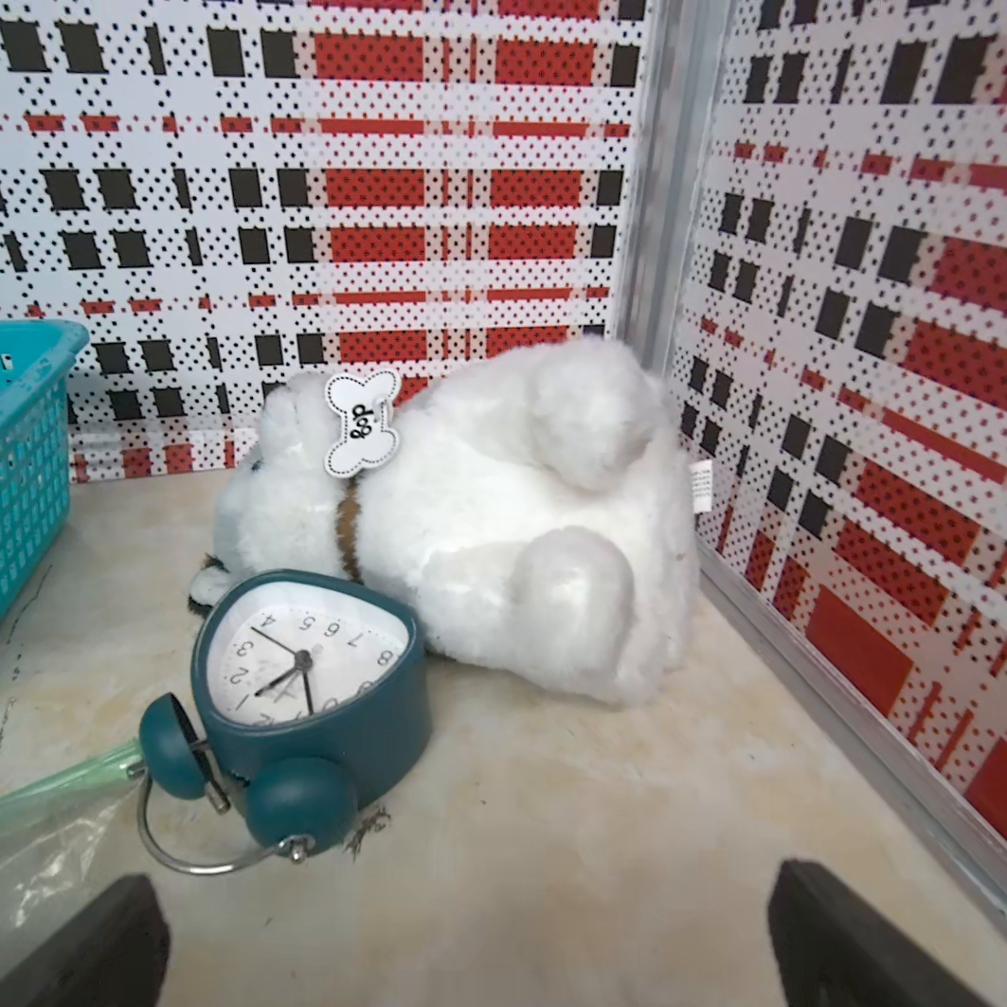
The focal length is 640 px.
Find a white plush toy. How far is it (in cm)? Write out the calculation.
Location: (509, 523)
Opposite edges: (430, 647), (500, 355)
Span in the image = √((500 − 430)² + (647 − 355)²) = 300 px
Real span ≈ 11.3 cm
Distance = focal length × real span / span in the image = 640 × 11.3 / 300 = 24.1 cm
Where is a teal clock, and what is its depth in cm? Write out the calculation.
Location: (307, 660)
Opposite edges: (190, 672), (378, 797)
Span in the image = √((378 − 190)² + (797 − 672)²) = 226 px
Real span ≈ 8.1 cm
Distance = focal length × real span / span in the image = 640 × 8.1 / 226 = 22.9 cm
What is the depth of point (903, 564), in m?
0.330
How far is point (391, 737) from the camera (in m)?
0.239
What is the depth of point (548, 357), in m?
0.237
